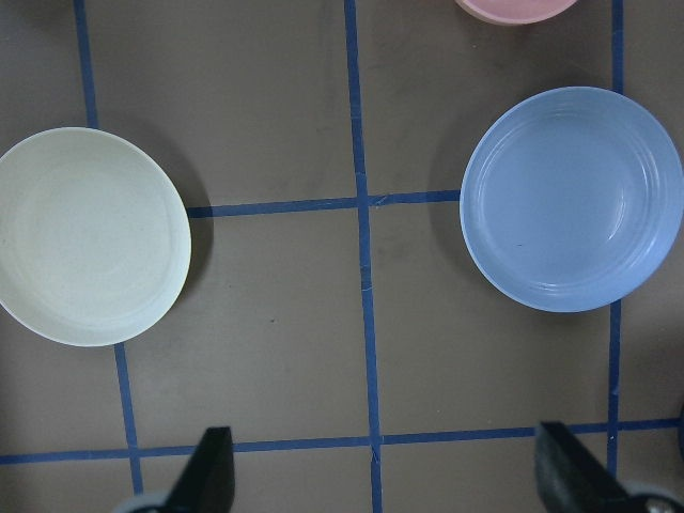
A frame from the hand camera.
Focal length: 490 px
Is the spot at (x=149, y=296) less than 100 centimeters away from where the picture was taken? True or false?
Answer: true
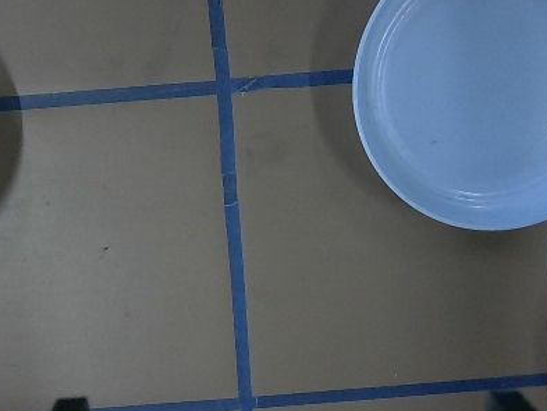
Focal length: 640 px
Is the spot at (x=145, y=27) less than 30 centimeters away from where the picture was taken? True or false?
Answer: false
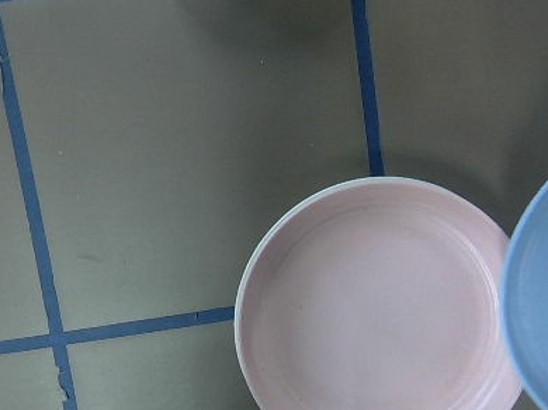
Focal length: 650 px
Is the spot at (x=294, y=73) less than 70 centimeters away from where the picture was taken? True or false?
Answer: true
